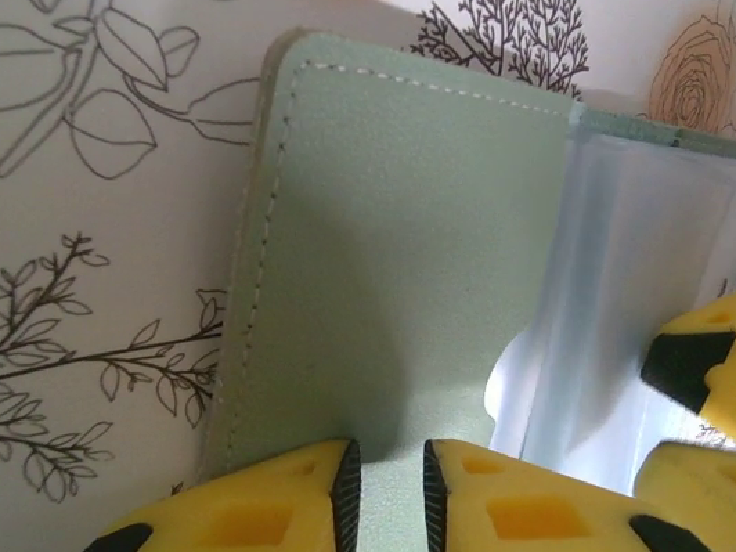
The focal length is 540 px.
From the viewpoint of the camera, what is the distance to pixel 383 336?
88mm

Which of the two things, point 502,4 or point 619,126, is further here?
point 619,126

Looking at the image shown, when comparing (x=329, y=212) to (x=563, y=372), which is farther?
(x=563, y=372)

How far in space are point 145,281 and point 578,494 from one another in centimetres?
6.1

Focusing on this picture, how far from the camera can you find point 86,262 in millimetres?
64

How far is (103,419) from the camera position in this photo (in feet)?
0.234

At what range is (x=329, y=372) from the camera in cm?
8.5

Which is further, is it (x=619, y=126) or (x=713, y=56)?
(x=713, y=56)

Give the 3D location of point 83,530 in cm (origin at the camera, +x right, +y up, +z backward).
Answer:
(-3.9, -3.5, -7.5)

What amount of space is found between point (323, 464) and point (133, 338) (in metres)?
0.032

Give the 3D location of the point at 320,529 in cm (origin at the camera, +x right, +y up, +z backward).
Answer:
(-0.5, -2.9, -6.2)

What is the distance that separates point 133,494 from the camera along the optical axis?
7.7 centimetres

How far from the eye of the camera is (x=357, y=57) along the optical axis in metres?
0.071

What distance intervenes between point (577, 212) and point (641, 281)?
34 millimetres

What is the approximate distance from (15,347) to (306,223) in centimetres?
3.8

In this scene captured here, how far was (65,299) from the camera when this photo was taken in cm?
6.4

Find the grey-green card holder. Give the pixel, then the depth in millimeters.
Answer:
[403, 237], 84 millimeters

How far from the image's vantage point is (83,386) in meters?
0.069
